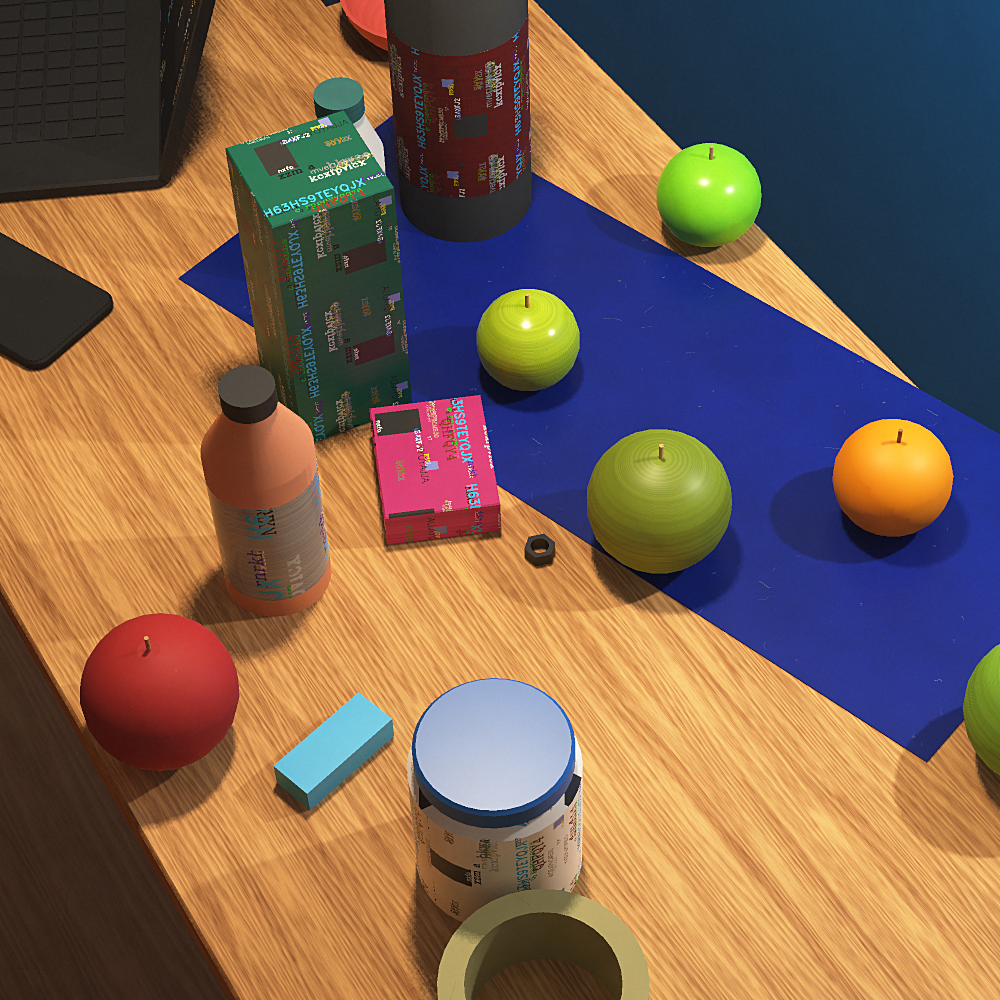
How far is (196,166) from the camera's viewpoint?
150.5 centimetres

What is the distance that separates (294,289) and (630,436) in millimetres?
207

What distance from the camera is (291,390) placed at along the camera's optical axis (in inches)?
51.62

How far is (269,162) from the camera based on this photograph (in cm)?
123.2

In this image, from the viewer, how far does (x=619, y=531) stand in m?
1.227

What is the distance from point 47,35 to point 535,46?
0.350 meters

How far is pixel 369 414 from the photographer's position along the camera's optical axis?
4.411ft

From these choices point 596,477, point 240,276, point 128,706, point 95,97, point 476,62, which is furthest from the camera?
point 95,97

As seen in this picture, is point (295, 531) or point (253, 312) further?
point (253, 312)

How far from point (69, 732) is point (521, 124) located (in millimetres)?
1021

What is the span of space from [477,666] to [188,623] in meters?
0.167

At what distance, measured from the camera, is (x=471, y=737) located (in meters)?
1.071

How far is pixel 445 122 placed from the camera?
137.1 centimetres

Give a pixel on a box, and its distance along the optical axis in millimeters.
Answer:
[435, 470], 1292 millimeters

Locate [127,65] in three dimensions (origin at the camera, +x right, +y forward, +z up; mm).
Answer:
(-263, 1556, 306)

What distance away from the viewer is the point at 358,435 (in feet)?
4.415

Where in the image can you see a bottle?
(265,498)

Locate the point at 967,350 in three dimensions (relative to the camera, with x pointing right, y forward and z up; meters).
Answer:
(0.415, 1.957, 0.133)

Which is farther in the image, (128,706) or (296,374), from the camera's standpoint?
(296,374)
